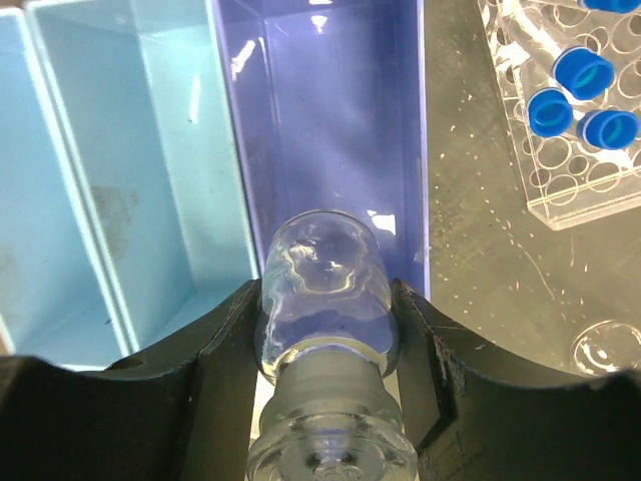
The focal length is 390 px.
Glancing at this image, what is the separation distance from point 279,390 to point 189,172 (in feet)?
0.591

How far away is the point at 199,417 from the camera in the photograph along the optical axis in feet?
0.248

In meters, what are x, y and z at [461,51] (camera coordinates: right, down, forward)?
(0.070, -0.098, 0.200)

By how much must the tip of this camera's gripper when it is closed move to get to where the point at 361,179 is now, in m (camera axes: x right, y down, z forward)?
(0.020, -0.055, 0.081)

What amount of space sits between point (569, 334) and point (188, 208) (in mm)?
258

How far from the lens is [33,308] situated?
0.228 m

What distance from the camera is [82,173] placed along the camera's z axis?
175 mm

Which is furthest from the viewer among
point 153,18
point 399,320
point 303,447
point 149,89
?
point 149,89

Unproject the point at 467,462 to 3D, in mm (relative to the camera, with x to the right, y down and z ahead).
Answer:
(26, 41, 71)

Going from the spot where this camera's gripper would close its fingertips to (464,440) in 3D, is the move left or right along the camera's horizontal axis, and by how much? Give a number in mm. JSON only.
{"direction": "right", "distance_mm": 24}

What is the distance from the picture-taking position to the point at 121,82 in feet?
0.663

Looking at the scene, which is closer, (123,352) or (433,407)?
(433,407)

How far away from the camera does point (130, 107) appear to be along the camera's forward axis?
20.9cm

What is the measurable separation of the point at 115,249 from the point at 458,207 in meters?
0.188

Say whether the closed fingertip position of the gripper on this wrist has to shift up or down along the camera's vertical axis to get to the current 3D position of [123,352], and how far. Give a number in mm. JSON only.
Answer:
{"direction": "down", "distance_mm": 39}

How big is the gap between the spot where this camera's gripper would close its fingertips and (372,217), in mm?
98

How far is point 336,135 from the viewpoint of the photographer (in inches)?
8.75

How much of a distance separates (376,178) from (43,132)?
20.7 centimetres

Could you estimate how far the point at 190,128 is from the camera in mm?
231

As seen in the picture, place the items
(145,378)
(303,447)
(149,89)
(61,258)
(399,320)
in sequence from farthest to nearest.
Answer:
(61,258)
(149,89)
(399,320)
(303,447)
(145,378)

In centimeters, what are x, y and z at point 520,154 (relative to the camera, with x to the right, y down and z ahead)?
(10.7, -4.8, 21.4)

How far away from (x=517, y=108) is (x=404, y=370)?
159 millimetres

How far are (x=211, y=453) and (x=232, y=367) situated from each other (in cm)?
2.1

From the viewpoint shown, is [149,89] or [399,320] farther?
[149,89]

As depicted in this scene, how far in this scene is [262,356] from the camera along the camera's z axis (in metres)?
0.113

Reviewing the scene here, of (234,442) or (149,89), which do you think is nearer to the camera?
(234,442)

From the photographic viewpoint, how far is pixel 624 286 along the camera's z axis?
235 mm
